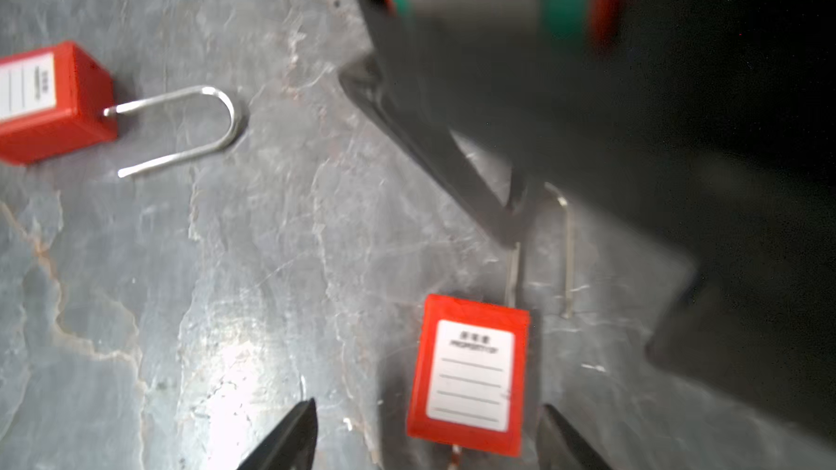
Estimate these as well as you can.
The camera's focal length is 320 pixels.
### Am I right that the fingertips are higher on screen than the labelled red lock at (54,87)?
no

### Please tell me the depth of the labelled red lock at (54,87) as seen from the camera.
14 centimetres

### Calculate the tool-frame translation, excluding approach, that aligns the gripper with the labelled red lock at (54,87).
left by 16 centimetres, then up by 8 centimetres

